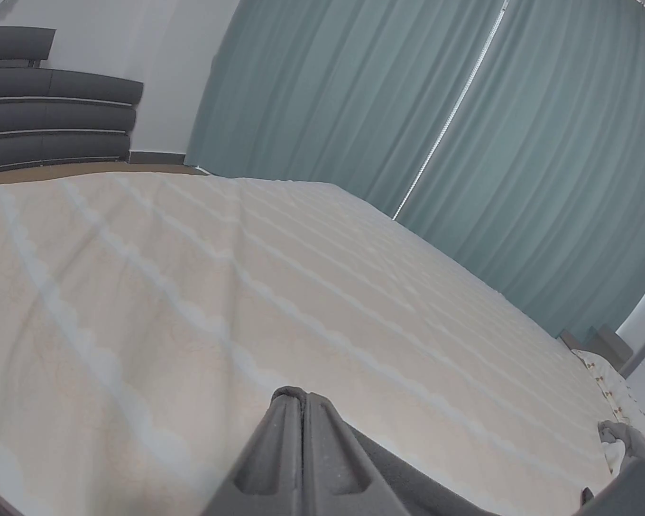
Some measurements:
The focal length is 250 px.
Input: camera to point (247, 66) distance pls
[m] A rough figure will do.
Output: about 1.4 m
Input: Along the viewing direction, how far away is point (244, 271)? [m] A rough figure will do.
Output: about 0.2 m
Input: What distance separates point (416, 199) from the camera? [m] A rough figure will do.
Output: about 1.3 m
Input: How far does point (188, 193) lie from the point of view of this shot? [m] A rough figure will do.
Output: about 0.3 m
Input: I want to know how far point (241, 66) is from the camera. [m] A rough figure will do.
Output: about 1.5 m
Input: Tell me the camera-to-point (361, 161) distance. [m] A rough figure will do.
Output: about 1.4 m
